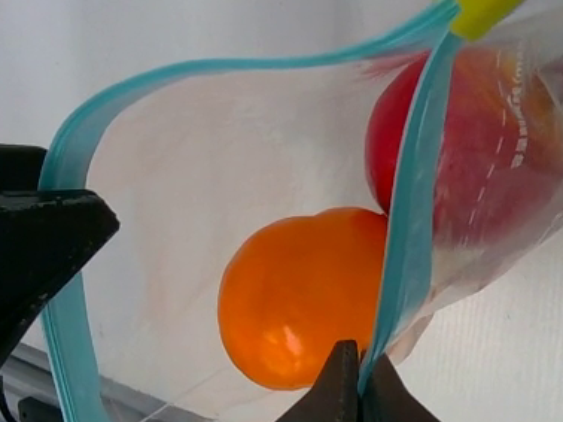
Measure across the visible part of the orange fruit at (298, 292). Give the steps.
Physical size ≈ 6.0 cm
Opposite edges: (284, 389), (310, 216)
Size in the image = √((310 - 284)² + (389 - 216)²) = 175 px
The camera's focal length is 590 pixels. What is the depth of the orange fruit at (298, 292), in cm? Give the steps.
Depth = focal length · physical size / size in the image = 590 · 6.0 / 175 = 20.2 cm
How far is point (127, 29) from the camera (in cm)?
36.1
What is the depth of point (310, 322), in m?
0.19
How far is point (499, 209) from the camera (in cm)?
23.6
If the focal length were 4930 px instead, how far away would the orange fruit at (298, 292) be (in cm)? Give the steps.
Depth = focal length · physical size / size in the image = 4930 · 6.0 / 175 = 169.0 cm
